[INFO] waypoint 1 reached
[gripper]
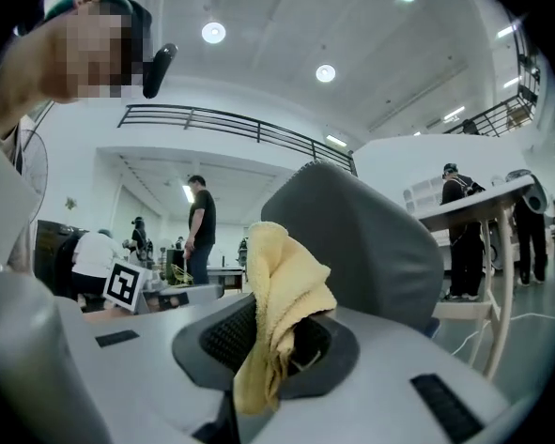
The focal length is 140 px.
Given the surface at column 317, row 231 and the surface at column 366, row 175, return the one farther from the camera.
the surface at column 366, row 175

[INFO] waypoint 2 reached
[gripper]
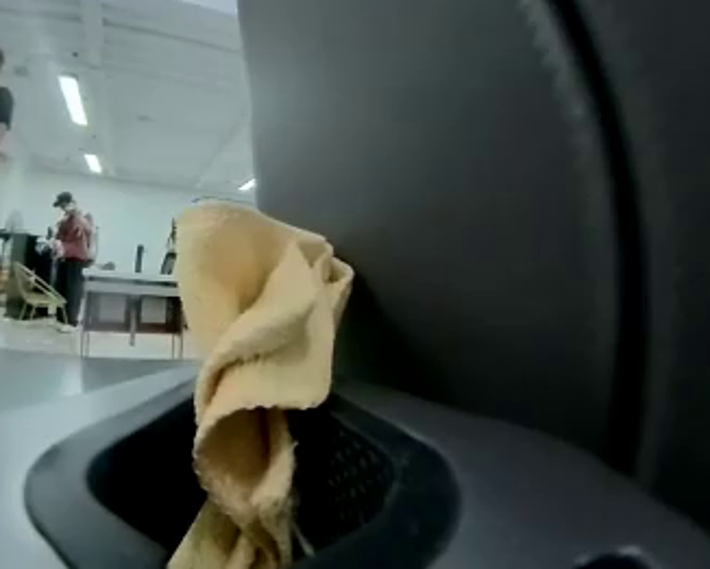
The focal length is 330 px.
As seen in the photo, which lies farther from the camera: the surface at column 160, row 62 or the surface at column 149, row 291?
the surface at column 160, row 62

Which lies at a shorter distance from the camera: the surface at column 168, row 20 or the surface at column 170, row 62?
the surface at column 168, row 20

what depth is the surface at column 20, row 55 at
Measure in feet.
5.4 ft

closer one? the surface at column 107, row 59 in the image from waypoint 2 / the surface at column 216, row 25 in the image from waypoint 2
the surface at column 216, row 25 in the image from waypoint 2

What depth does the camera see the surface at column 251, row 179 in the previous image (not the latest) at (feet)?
11.7 ft

